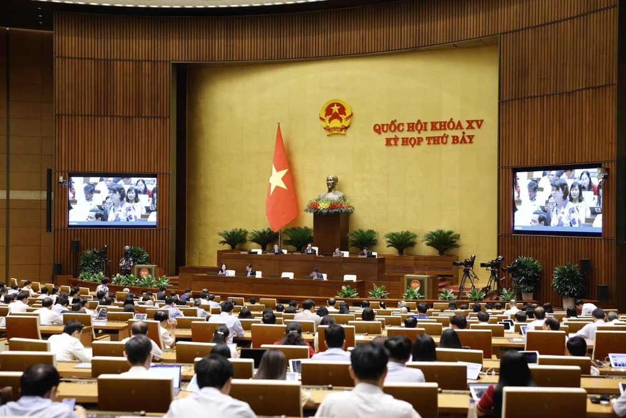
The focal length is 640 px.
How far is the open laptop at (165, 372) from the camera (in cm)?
447.3
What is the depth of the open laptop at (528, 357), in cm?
531.6
